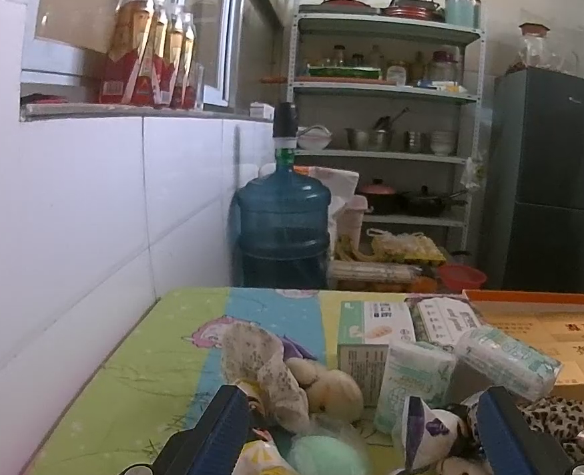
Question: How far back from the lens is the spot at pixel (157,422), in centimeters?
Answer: 32.1 centimeters.

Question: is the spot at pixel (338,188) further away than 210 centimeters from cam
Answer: Nope.

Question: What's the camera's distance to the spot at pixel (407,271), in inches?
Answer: 46.4 inches.

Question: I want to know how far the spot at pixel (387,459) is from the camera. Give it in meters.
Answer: 0.272 meters.

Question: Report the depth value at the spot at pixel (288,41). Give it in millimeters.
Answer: 2225 millimeters.

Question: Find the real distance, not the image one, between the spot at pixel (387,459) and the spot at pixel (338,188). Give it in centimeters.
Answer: 131.5 centimeters.

